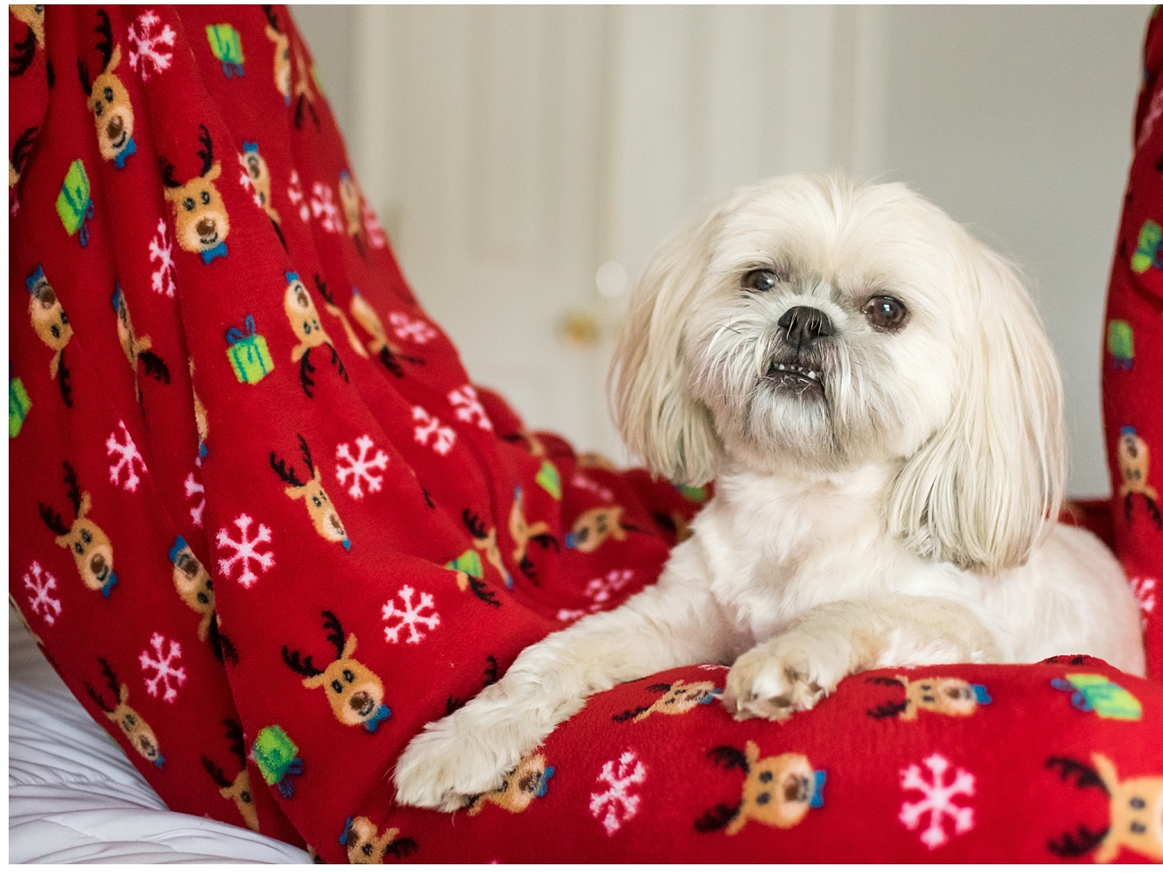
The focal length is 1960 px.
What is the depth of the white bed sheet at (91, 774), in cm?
83.3
